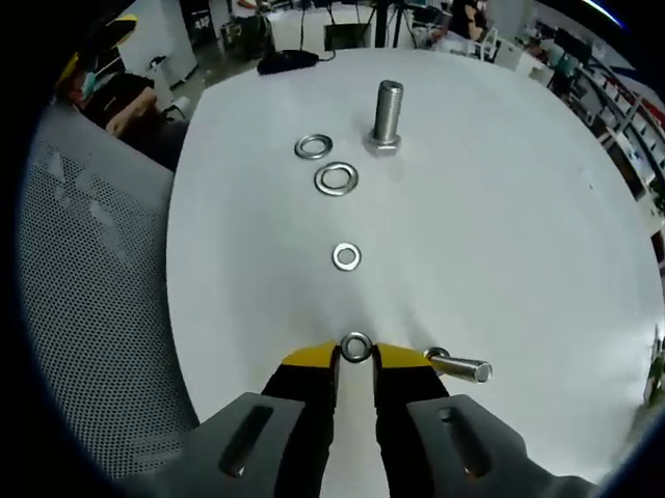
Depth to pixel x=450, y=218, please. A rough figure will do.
I'd estimate 16 centimetres.
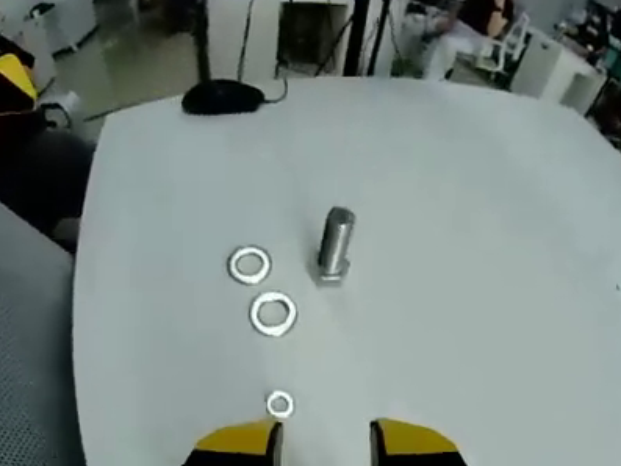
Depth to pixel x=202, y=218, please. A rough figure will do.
I'd estimate 30 centimetres.
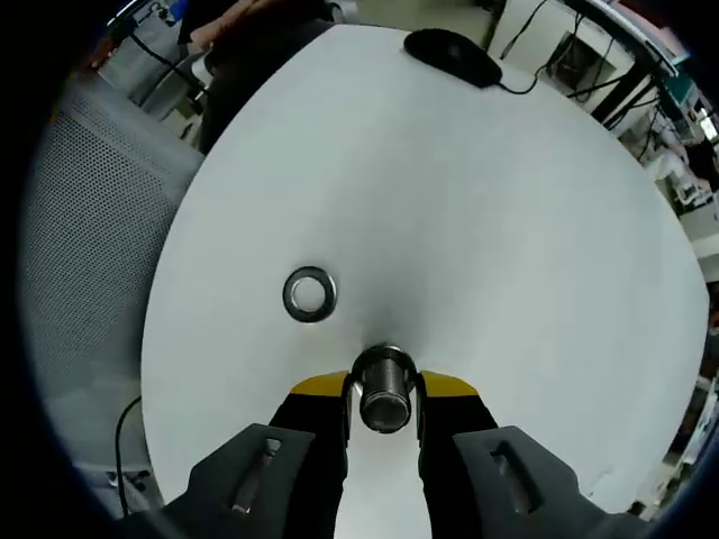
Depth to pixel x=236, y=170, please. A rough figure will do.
I'd estimate 16 centimetres.
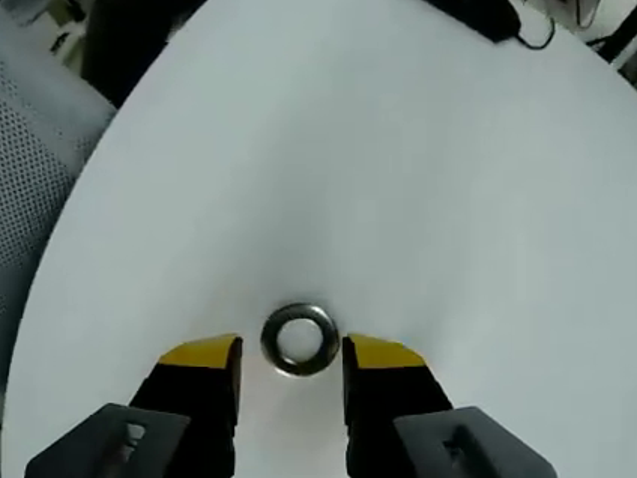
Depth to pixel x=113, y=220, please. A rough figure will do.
I'd estimate 15 centimetres.
